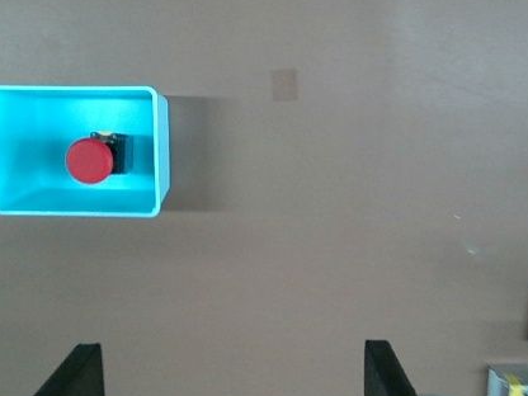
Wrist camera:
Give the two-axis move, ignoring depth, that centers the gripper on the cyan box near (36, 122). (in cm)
21.2 cm left; 8.2 cm up
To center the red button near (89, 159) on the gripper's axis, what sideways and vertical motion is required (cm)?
13.4 cm left; 5.2 cm up
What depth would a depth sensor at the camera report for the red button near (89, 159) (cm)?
39.9 cm
